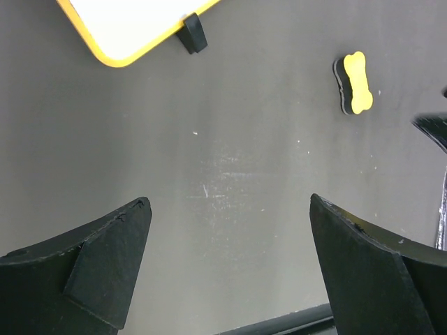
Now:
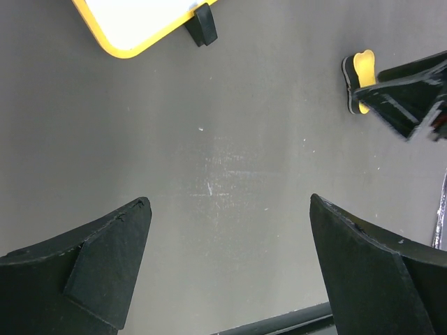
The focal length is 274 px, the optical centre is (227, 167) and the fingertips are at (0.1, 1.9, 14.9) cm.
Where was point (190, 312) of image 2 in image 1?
[190, 313]
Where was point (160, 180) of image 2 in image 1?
[157, 183]
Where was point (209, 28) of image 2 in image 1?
[199, 37]
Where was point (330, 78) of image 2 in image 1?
[322, 80]
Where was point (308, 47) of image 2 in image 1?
[298, 51]
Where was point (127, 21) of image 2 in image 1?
[119, 32]
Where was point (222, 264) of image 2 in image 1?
[220, 265]
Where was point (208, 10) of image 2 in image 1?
[197, 19]
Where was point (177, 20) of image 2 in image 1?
[168, 30]
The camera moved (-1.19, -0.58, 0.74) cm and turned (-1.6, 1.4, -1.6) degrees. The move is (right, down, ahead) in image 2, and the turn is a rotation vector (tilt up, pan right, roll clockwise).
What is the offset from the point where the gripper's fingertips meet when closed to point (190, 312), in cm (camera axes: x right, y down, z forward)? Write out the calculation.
In image 1: (190, 313)
Lens distortion: small
Without the rotation = (190, 313) rotated by (1.6, -1.4, 1.6) degrees = (180, 303)
Parallax in x = 180 - 190 = -10 px
Pixels from centre = 180 - 227 = -47 px
Depth = (focal length * move right - pixels from centre * move ahead) / parallax = (274 * (-1.19) - (-47) * 0.74) / (-10) = (-326.06 - (-34.78)) / (-10) = -291.28 / (-10) = 29.1 cm
Right of the camera = (x - centre x) * depth / focal length = (190 - 227) * 29.1 / 274 = -3.9 cm
Down from the camera = (y - centre y) * depth / focal length = (312 - 167) * 29.1 / 274 = 15.4 cm
Offset = (right, down, depth) - fingertips = (-3.9, 15.4, 29.1) - (0.1, 1.9, 14.9) = (-4.0, 13.5, 14.2) cm
Would the fingertips close on that exact spot? no
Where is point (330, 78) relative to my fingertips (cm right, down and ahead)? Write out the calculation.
In image 1: (322, 80)
Lens distortion: small
Without the rotation = (322, 80) rotated by (1.6, -1.4, 1.6) degrees = (318, 75)
Parallax in x = 318 - 330 = -12 px
Pixels from centre = 318 - 227 = 91 px
Depth = (focal length * move right - pixels from centre * move ahead) / parallax = (274 * (-1.19) - 91 * 0.74) / (-12) = (-326.06 - 67.34) / (-12) = -393.4 / (-12) = 32.8 cm
Right of the camera ~ 12.5 cm
Down from the camera ~ -10.8 cm
Offset = (right, down, depth) - fingertips = (12.5, -10.8, 32.8) - (0.1, 1.9, 14.9) = (12.4, -12.7, 17.9) cm
Would the fingertips close on that exact spot? no
